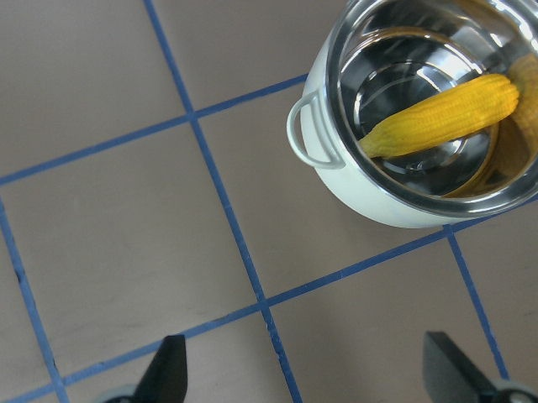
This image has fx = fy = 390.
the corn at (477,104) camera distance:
38.9 centimeters
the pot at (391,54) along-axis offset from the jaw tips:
29.3 centimeters
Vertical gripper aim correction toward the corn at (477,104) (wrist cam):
up
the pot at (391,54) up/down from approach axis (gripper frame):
19.4 centimeters up
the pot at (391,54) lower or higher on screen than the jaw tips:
higher
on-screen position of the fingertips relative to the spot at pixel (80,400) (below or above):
above
